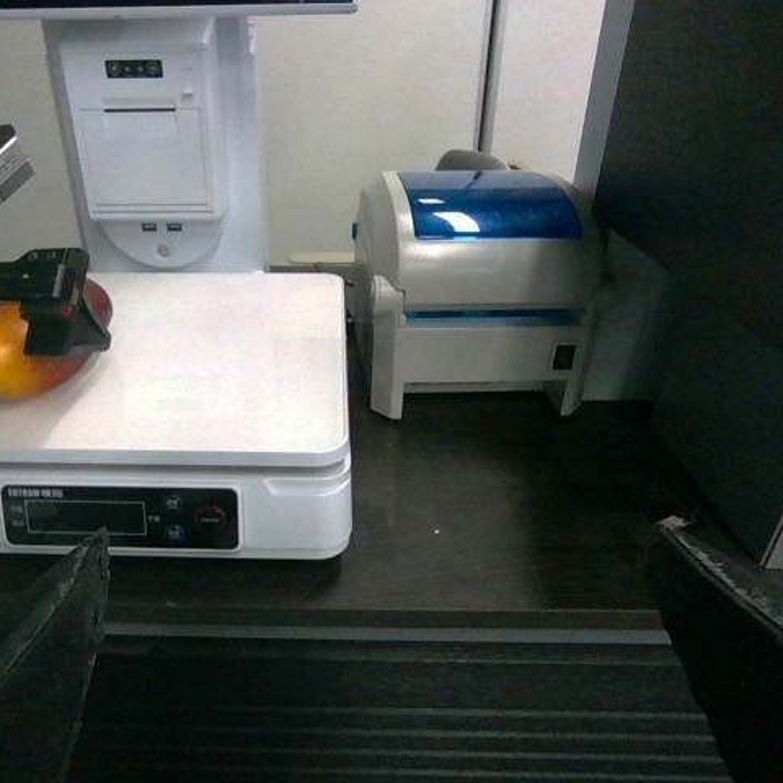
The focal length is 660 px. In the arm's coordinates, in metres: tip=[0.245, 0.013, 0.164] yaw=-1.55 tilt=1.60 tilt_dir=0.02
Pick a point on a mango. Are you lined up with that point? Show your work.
Mango: pixel (22, 358)
Where the gripper would land if lowered straight down: below the picture
Gap right in the picture ≈ -0.175 m
Gap up in the picture ≈ 0.259 m
Picture right, in the arm's axes = (cos(yaw), sin(yaw)) = (cos(-1.55), sin(-1.55)) = (0.021, -1.000)
Picture up, in the arm's axes = (-sin(yaw), cos(yaw)) = (1.000, 0.021)
Move = gap right · picture right + gap up · picture up = -0.175 · (0.021, -1.000) + 0.259 · (1.000, 0.021) = (0.255, 0.180) m
Target = tip + move = (0.245, 0.013) + (0.255, 0.180) = (0.500, 0.193) m
Length of the move = √(0.255² + 0.180²) = 0.312 m
Lined up (within 0.02 m)? 0.312 ≥ 0.02, so no
